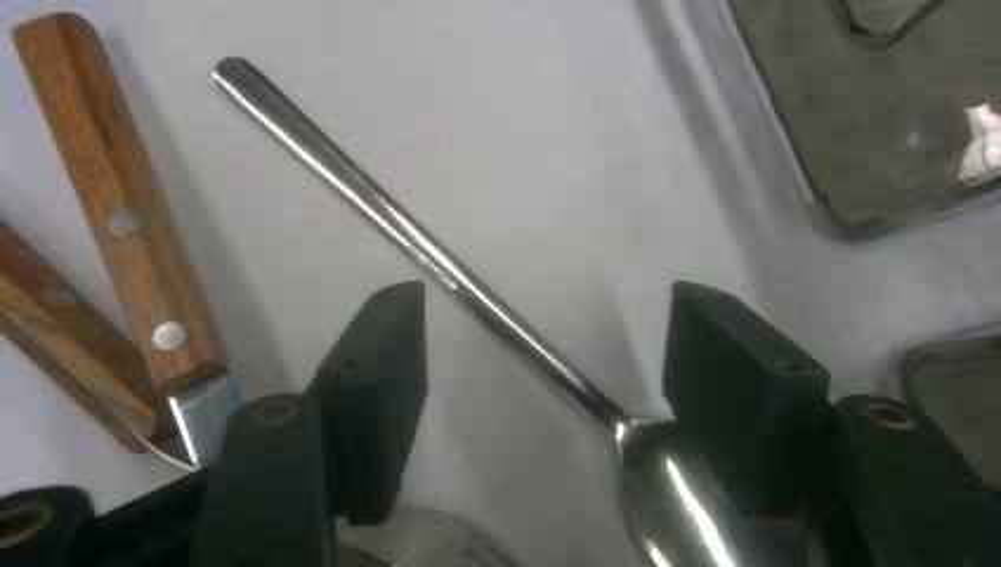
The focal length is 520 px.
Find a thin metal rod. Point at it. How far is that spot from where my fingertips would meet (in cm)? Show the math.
Where the fingertips would meet: at (540, 313), depth ≈ 11.2 cm
Thin metal rod: at (241, 79), depth ≈ 13.1 cm
Ahead = object depth - fingertip depth = 13.1 - 11.2 = 1.9 cm
Right of the fingertips ≈ -7.5 cm
Down from the fingertips ≈ -5.9 cm
Distance = √(ahead² + right² + down²) = √(1.9² + (-7.5)² + (-5.9)²) = 9.7 cm
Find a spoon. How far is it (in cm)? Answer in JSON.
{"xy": [690, 528], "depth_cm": 9.7}
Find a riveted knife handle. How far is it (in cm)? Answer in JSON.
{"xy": [72, 74], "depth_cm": 11.6}
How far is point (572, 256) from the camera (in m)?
0.128
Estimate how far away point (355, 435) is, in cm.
6.8
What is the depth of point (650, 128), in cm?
13.7
